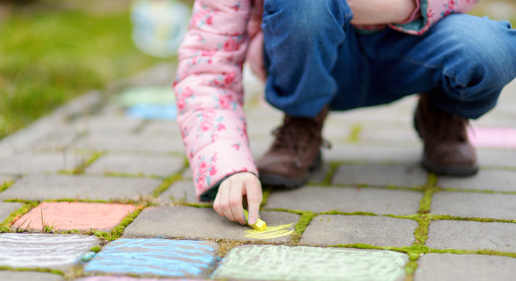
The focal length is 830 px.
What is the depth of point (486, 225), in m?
1.109
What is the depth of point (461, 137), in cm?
133.6
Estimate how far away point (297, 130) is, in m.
1.309
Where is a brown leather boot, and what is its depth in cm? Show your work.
Position in the image: (444, 140)
Opposite edges: (419, 98), (464, 175)
Apparent size = √((464 − 419)² + (175 − 98)²) = 89 px
Actual size ≈ 14.3 cm
Depth = focal length × actual size ÷ apparent size = 830 × 14.3 ÷ 89 = 133.4 cm
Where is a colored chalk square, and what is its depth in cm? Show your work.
Position in the image: (155, 258)
Opposite edges: (86, 266), (214, 257)
Apparent size = √((214 − 86)² + (266 − 257)²) = 128 px
Actual size ≈ 15.8 cm
Depth = focal length × actual size ÷ apparent size = 830 × 15.8 ÷ 128 = 102.5 cm
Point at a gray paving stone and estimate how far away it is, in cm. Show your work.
Position in the image: (208, 225)
Opposite edges: (129, 225), (292, 227)
Apparent size = √((292 − 129)² + (227 − 225)²) = 163 px
Actual size ≈ 22.0 cm
Depth = focal length × actual size ÷ apparent size = 830 × 22.0 ÷ 163 = 112.0 cm
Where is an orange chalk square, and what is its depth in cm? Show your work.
Position in the image: (74, 215)
Opposite edges: (13, 225), (135, 209)
Apparent size = √((135 − 13)² + (225 − 209)²) = 123 px
Actual size ≈ 17.0 cm
Depth = focal length × actual size ÷ apparent size = 830 × 17.0 ÷ 123 = 114.7 cm
